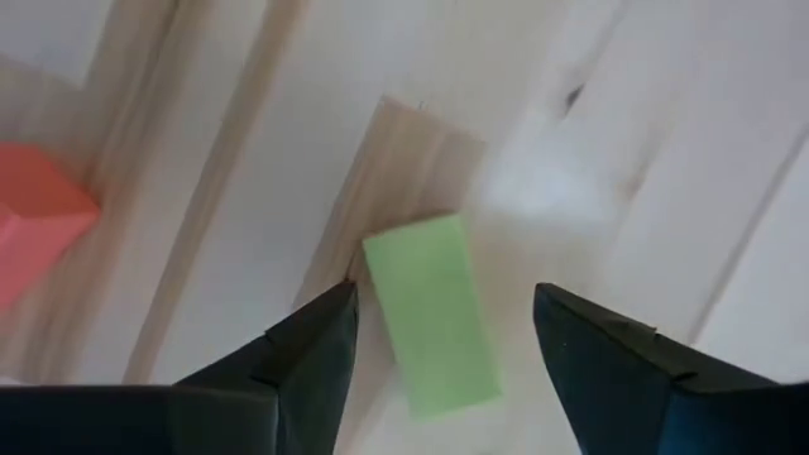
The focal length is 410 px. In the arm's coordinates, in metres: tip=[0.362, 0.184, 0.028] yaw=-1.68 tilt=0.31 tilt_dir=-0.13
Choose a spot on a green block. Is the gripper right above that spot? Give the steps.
Green block: pixel (430, 310)
Going straight down, the gripper lands at: (443, 286)
Gap right in the image: about -0.004 m
Gap up in the image: about -0.008 m
Image right, in the arm's axes = (cos(yaw), sin(yaw)) = (cos(-1.68), sin(-1.68)) = (-0.109, -0.994)
Image up, in the arm's axes = (-sin(yaw), cos(yaw)) = (0.994, -0.109)
Move = gap right * image right + gap up * image up = -0.004 * (-0.109, -0.994) + (-0.008) * (0.994, -0.109) = (-0.008, 0.005) m
Goal = tip + move = (0.362, 0.184) + (-0.008, 0.005) = (0.354, 0.189) m
Distance to move = sqrt((-0.008)^2 + 0.005^2) = 0.009 m
Lined up (within 0.02 m)? 0.009 < 0.02, so yes
